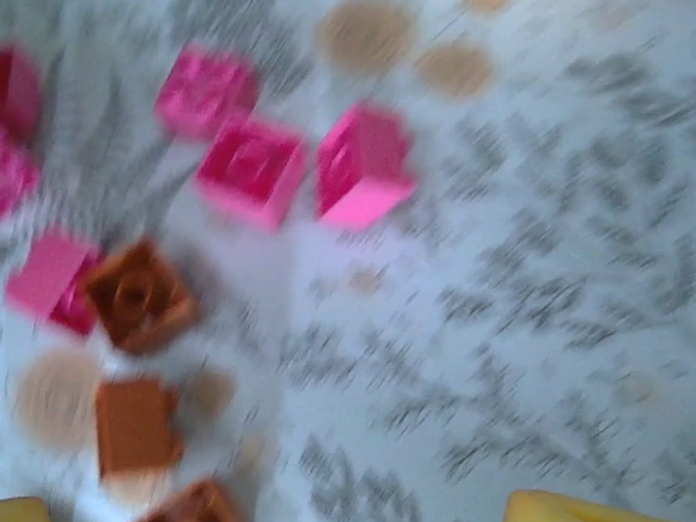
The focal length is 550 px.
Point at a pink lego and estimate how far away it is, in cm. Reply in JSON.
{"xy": [208, 87], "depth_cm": 21.3}
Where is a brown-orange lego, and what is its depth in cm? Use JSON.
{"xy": [144, 304], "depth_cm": 19.4}
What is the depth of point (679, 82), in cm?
20.7
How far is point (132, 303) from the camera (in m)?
0.196
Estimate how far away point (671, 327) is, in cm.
18.4
